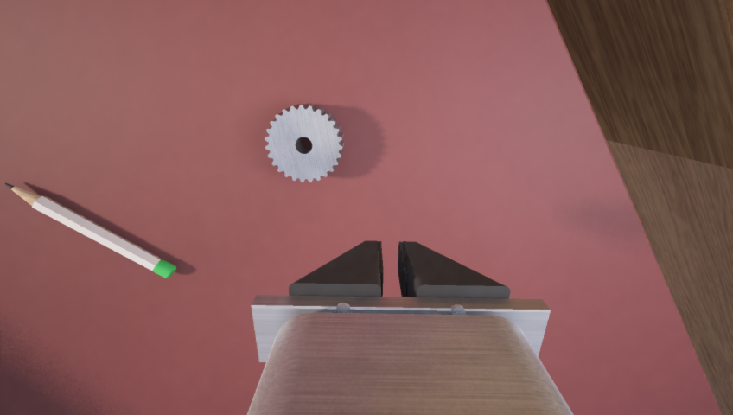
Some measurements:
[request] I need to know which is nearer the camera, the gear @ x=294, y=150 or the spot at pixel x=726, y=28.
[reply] the gear @ x=294, y=150
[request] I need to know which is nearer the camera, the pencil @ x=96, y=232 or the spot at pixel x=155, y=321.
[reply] the pencil @ x=96, y=232
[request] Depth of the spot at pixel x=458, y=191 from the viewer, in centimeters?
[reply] 23.0 cm
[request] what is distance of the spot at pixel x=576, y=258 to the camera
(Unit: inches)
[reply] 9.9 in
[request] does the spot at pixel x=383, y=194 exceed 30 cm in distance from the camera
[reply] no
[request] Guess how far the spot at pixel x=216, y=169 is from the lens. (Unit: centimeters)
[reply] 22.2 cm
